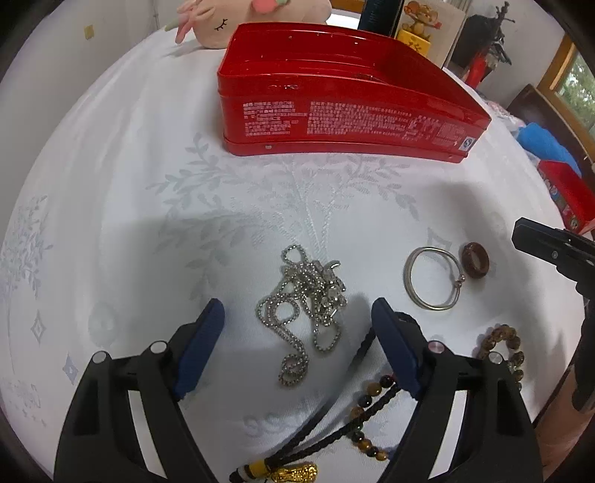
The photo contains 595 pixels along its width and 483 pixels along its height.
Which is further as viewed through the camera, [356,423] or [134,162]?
[134,162]

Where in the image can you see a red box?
[565, 193]

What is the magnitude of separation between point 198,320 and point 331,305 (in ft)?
0.23

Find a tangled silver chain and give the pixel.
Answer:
(305, 301)

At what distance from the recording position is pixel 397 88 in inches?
4.67

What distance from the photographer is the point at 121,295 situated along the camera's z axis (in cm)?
11.1

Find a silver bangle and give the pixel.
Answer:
(433, 279)

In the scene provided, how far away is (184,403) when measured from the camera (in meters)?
0.09

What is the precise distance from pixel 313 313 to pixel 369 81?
148 millimetres

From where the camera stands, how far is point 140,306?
11.0 cm

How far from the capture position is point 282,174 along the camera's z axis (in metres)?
0.16

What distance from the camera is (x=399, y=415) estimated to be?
3.79 inches

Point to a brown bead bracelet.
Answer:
[501,345]

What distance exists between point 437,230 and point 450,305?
2.29 inches

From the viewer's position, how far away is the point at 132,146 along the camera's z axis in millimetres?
164

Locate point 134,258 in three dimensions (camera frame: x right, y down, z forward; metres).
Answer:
(-0.108, 0.009, 0.122)

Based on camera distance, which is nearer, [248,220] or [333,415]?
[333,415]

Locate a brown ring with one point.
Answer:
[475,259]

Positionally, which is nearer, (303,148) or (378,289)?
(378,289)

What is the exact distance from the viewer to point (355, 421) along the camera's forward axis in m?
0.09

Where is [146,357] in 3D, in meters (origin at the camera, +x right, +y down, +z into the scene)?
(-0.055, 0.041, 0.062)

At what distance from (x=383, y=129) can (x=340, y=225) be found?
0.09 metres
